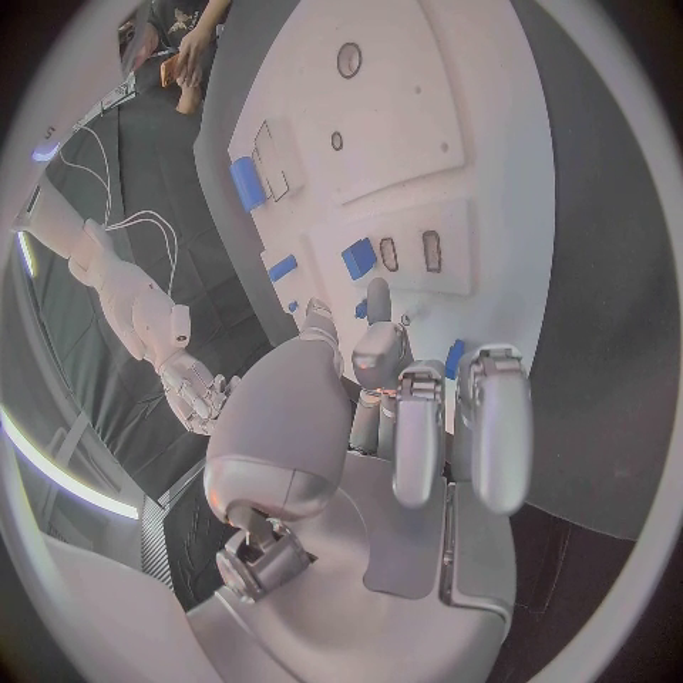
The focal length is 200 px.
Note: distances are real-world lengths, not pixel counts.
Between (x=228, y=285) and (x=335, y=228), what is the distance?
3.372 feet

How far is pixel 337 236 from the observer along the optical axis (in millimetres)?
180

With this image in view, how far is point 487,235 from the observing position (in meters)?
0.090

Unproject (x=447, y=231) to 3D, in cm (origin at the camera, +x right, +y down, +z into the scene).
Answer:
(6.5, -5.7, 10.2)

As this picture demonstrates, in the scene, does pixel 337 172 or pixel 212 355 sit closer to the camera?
pixel 337 172

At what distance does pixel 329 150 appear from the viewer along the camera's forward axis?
12.6 centimetres

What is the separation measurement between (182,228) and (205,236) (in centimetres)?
12.8

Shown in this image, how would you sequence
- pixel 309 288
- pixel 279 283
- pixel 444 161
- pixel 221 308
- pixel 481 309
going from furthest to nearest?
pixel 221 308 → pixel 279 283 → pixel 309 288 → pixel 481 309 → pixel 444 161

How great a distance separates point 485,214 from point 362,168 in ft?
0.287

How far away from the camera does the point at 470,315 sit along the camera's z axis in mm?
126

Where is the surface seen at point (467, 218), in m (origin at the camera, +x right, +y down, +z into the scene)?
(0.072, -0.059, 0.090)

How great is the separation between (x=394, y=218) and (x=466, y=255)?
5.4 cm

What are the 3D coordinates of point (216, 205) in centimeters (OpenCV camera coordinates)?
(-35.4, -31.0, 41.2)

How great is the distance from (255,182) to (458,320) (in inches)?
10.86

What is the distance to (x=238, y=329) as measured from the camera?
3.526 feet

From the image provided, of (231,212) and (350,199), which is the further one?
(231,212)

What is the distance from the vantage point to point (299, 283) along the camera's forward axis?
0.891 feet

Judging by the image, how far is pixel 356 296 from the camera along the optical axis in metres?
0.213

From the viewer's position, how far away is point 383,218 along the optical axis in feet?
0.429

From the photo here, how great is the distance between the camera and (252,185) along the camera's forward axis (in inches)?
8.25

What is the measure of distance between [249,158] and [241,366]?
1128 mm

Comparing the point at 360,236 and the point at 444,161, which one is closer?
the point at 444,161

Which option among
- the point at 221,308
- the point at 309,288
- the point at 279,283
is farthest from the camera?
the point at 221,308
